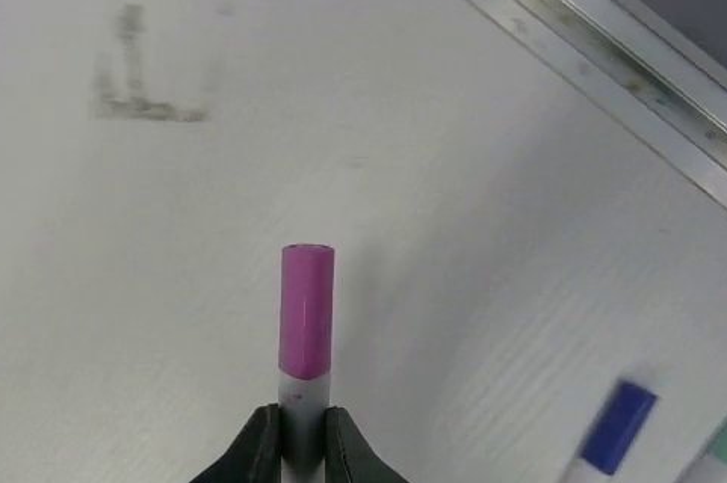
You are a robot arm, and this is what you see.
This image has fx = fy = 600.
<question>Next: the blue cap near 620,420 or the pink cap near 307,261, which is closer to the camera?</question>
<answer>The pink cap.</answer>
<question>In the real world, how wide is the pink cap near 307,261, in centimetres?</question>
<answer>1.2 centimetres.</answer>
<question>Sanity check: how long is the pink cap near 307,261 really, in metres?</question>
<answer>0.031 metres.</answer>
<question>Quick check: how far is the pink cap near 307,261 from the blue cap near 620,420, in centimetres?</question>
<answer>12.8 centimetres.</answer>
